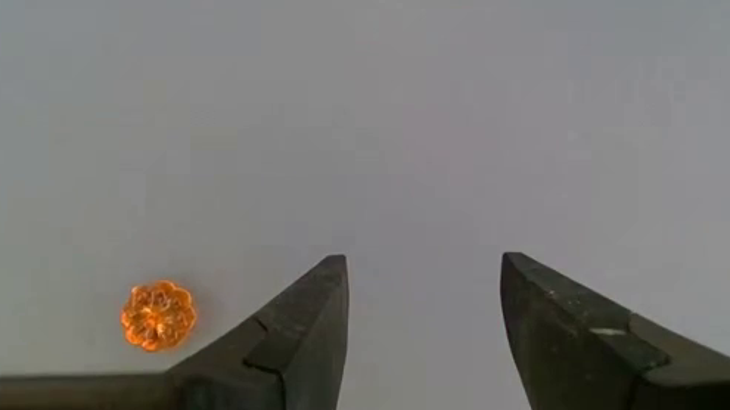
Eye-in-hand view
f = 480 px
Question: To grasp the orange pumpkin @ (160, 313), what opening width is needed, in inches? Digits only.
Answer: 0.9

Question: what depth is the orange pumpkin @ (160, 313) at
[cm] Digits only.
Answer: 16.0

